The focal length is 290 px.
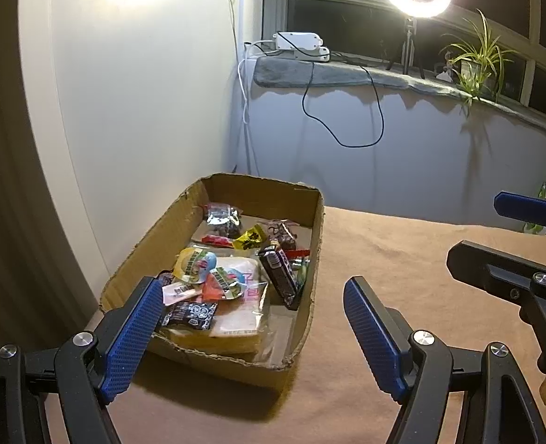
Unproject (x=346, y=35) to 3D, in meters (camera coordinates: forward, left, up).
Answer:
(1.234, -0.400, 0.956)

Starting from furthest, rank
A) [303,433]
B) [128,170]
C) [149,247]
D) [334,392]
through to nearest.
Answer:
1. [128,170]
2. [149,247]
3. [334,392]
4. [303,433]

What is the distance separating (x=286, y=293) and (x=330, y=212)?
0.193 metres

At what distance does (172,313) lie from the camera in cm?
22.6

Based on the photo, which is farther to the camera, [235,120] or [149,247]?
[235,120]

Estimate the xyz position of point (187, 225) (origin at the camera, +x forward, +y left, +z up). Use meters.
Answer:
(0.361, 0.110, -0.005)

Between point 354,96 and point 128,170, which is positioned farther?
point 354,96

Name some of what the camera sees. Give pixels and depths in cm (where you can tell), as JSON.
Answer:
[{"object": "white cabinet panel", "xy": [142, 80], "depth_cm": 29.8}, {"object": "grey-covered window sill", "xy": [352, 73]}, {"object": "snacks", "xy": [231, 272], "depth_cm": 26.2}, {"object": "tan cloth-covered table", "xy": [399, 267], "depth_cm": 35.4}, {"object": "dark chocolate bar", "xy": [280, 274], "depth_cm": 28.2}, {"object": "potted plant", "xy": [476, 64], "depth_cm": 59.9}]

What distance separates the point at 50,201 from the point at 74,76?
11.3cm

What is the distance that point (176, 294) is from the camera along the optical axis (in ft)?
0.784

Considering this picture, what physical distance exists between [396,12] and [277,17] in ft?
2.097

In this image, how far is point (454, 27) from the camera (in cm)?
105.4

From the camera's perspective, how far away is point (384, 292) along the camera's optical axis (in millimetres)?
318

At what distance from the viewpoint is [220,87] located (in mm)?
596

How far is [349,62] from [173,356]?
862mm

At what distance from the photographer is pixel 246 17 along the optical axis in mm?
650

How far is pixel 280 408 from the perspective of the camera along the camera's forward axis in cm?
20.4

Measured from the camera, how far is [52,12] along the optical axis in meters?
0.128
